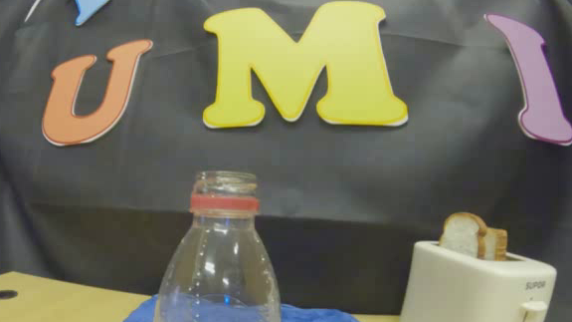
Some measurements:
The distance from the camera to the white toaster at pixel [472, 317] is 26.6 cm.
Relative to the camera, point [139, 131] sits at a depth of 62.9 cm.
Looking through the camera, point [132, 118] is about 64.1 cm away.
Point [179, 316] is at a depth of 10.8 cm.
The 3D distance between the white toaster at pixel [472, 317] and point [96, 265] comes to 71.8 cm.
